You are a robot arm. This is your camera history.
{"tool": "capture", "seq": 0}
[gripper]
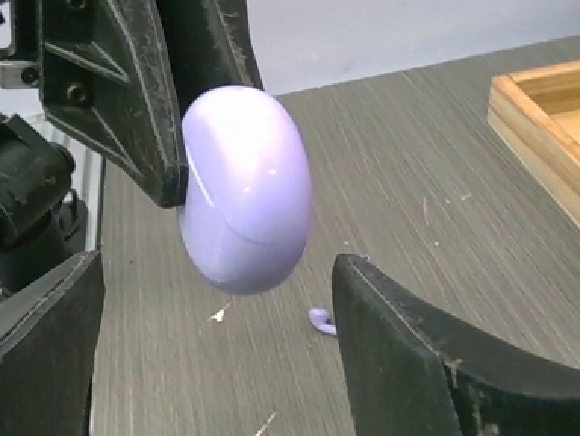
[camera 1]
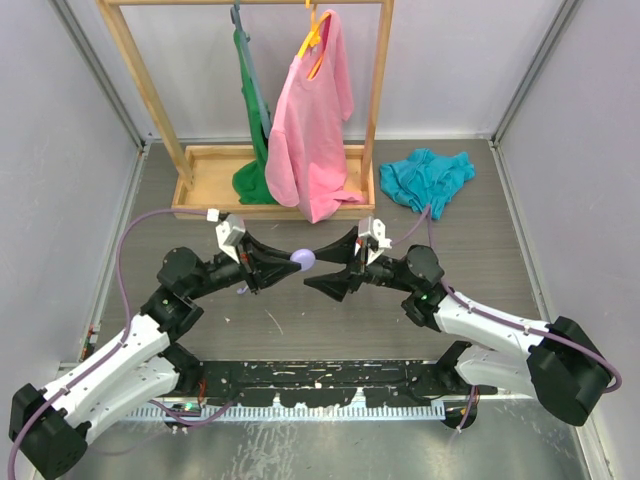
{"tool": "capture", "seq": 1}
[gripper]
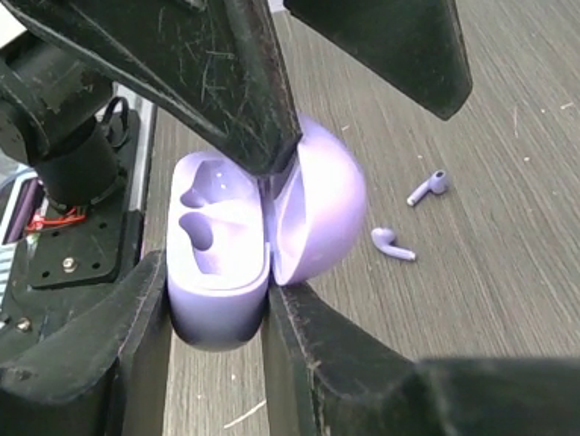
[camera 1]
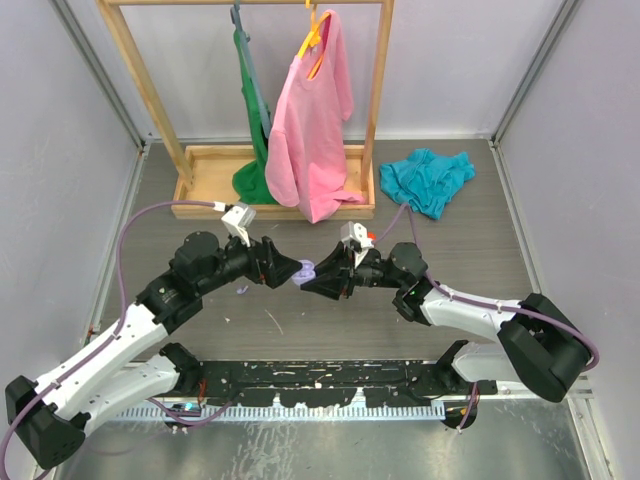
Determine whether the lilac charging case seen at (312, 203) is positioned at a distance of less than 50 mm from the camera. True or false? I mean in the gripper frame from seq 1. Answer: False.
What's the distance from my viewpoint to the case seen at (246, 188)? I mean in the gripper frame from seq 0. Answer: It's roughly 122 mm from the lens.
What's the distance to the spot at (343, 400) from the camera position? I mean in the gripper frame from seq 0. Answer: Approximately 404 mm.
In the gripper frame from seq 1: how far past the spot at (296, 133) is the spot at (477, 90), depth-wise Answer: Around 381 mm deeper.
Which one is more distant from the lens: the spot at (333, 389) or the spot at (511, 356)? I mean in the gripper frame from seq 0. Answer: The spot at (333, 389), by depth.
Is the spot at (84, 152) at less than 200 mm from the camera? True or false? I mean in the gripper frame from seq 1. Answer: False.
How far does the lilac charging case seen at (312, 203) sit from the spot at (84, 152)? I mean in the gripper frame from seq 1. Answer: Close to 356 mm.
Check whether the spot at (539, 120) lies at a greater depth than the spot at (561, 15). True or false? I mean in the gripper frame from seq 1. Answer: False.
